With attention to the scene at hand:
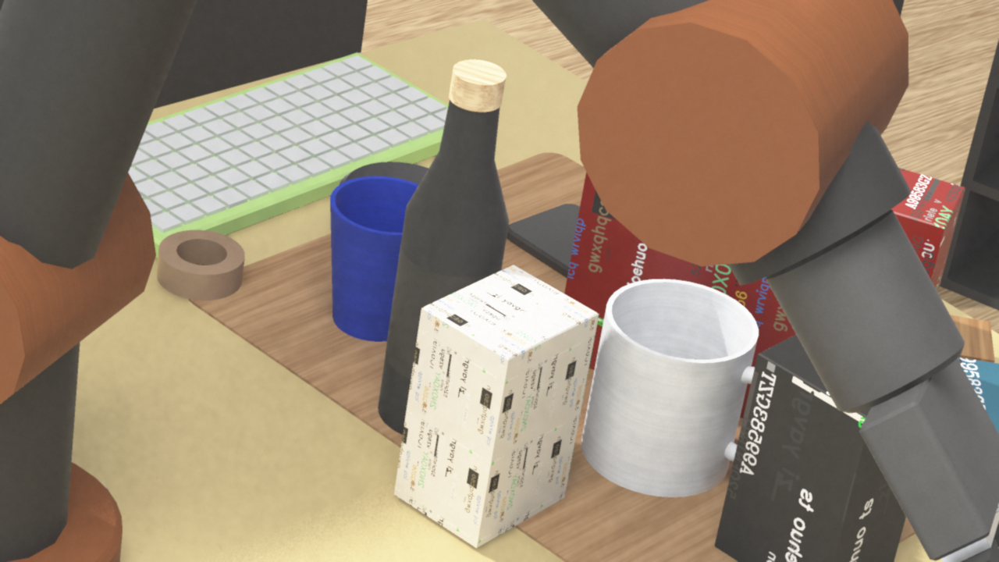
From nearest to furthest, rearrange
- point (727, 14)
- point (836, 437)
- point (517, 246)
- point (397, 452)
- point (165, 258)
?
point (727, 14) → point (836, 437) → point (397, 452) → point (165, 258) → point (517, 246)

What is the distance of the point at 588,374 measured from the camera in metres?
1.690

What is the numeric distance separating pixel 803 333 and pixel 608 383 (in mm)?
425

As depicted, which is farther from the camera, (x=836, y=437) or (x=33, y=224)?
(x=836, y=437)

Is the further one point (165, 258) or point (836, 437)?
point (165, 258)

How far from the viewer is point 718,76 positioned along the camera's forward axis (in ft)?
3.597

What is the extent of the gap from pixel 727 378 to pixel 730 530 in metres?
0.087

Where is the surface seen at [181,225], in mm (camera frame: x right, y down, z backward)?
(-206, -36, -1749)

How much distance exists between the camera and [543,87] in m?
2.023

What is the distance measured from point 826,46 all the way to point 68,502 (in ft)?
1.711

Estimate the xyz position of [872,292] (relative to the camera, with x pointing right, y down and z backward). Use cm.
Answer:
(15.6, 0.5, -113.5)

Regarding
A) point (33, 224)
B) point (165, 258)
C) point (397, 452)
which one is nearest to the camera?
point (33, 224)

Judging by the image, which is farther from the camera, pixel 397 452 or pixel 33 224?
pixel 397 452

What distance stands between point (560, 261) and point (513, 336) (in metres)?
0.319

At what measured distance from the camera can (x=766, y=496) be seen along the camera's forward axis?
4.959ft

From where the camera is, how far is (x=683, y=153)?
3.670ft

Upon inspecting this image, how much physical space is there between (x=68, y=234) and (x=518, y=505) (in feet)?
1.170

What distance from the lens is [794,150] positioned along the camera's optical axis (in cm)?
109.5

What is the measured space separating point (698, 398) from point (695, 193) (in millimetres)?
443

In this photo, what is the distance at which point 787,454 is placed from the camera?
1.492m

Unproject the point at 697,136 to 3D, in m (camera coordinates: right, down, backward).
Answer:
(0.081, -0.059, -1.112)

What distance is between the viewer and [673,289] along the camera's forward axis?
1.615 meters

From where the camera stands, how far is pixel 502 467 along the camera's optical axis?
4.921 feet
